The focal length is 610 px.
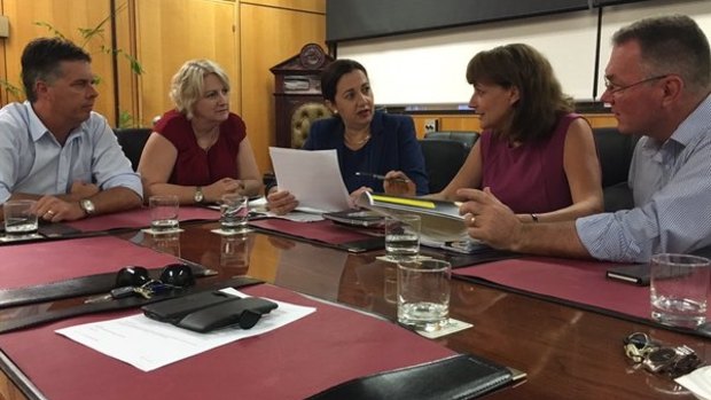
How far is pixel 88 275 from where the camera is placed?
120cm

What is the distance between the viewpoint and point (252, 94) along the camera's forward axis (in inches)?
233

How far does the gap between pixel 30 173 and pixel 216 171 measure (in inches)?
29.4

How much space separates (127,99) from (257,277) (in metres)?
4.46

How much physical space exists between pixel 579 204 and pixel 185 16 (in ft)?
15.0

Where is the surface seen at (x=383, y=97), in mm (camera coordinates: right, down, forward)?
(265, -963, 5793)

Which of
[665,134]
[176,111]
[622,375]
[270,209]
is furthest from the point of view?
[176,111]

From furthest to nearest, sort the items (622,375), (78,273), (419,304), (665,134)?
1. (665,134)
2. (78,273)
3. (419,304)
4. (622,375)

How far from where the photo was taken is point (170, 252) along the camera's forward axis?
1444 millimetres

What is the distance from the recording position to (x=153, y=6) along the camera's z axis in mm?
5238

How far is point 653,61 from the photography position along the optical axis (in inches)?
60.4

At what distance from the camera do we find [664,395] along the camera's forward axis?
689mm

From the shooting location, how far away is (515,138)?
200 centimetres

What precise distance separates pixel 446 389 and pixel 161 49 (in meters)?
5.21

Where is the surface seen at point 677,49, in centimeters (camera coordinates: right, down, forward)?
(80, -37, 152)

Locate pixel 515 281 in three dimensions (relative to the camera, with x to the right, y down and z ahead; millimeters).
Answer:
(305, 155, 1171)

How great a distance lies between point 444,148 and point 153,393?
2274 mm

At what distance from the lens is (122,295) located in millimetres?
1031

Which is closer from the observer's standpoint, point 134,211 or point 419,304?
point 419,304

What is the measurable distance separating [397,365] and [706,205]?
914mm

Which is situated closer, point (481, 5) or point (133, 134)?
point (133, 134)

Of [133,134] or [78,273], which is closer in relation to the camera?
[78,273]

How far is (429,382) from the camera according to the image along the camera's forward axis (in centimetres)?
69
